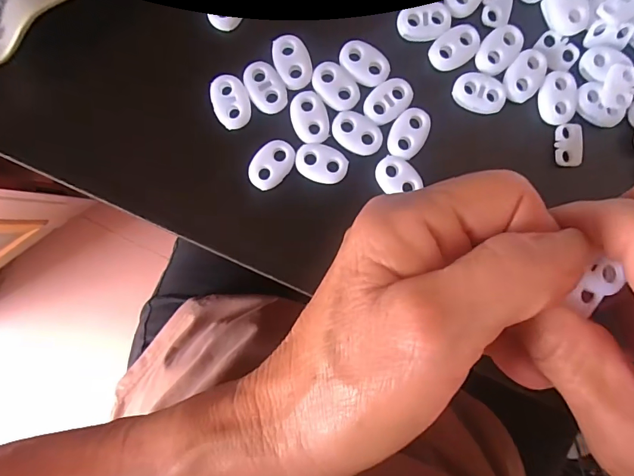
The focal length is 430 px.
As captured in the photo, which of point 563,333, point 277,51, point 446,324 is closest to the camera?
point 446,324

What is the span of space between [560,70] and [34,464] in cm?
25.7

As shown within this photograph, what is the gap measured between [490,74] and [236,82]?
0.11 m

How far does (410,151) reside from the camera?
18.4 cm

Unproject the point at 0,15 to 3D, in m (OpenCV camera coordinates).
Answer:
(-0.122, -0.085, 0.164)

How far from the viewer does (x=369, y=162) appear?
186mm

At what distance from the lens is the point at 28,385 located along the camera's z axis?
3.675ft

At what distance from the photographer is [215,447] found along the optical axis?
127 mm

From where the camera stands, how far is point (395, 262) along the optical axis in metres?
0.12

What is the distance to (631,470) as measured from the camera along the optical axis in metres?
0.12

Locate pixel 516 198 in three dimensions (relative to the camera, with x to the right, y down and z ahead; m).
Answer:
(0.060, -0.012, 0.128)

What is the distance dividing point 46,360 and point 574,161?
51.29 inches

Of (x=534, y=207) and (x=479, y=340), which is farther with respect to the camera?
(x=534, y=207)

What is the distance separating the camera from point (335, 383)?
113 millimetres

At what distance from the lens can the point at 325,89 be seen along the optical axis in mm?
183

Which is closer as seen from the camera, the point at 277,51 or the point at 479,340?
the point at 479,340

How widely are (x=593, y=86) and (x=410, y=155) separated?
8.4 cm

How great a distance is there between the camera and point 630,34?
0.605ft

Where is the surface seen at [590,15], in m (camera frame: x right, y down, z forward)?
(0.116, -0.094, 0.182)

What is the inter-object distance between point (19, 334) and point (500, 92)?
123.0 cm

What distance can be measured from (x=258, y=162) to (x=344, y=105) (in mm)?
44

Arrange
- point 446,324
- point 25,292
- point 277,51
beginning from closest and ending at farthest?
1. point 446,324
2. point 277,51
3. point 25,292

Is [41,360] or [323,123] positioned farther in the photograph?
[41,360]
